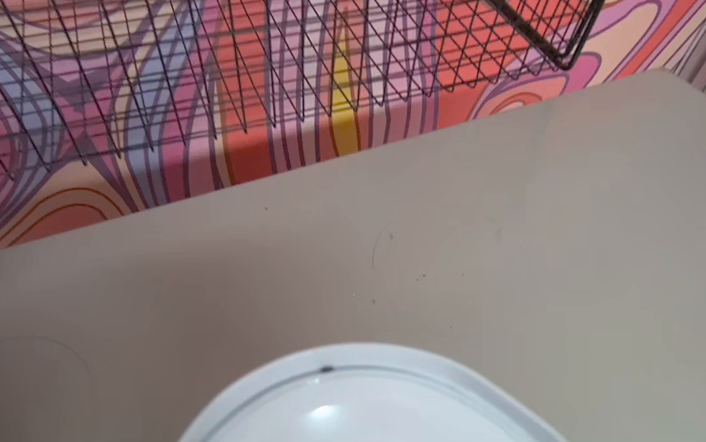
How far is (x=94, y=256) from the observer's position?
168 millimetres

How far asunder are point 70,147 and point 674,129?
409 mm

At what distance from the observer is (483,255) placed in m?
0.18

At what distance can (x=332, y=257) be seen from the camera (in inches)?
6.80

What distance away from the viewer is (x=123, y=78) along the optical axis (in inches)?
13.74

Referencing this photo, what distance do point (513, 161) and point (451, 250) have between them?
0.206ft

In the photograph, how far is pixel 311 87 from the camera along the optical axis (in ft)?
1.37

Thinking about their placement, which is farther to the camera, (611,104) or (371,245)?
(611,104)

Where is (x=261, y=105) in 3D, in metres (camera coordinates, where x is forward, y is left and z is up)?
(0.408, 0.082, 0.094)

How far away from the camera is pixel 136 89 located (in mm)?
357

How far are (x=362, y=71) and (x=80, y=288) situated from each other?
1.074 feet

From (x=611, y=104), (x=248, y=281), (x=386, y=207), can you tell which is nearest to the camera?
(x=248, y=281)

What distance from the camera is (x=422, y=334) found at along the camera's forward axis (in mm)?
151

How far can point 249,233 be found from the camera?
0.588 feet

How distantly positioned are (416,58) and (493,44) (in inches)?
3.31

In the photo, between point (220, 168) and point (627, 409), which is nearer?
point (627, 409)

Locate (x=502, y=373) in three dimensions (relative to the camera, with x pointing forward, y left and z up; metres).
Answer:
(0.143, -0.048, -0.047)

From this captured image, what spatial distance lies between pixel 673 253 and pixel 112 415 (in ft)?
0.69

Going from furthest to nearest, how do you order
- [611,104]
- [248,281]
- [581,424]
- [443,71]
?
[443,71]
[611,104]
[248,281]
[581,424]

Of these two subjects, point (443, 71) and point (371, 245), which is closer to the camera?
point (371, 245)

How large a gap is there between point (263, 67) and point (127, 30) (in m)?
0.10

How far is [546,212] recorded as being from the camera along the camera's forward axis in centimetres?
19.3

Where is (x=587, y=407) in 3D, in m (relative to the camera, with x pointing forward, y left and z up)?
(0.136, -0.073, -0.055)
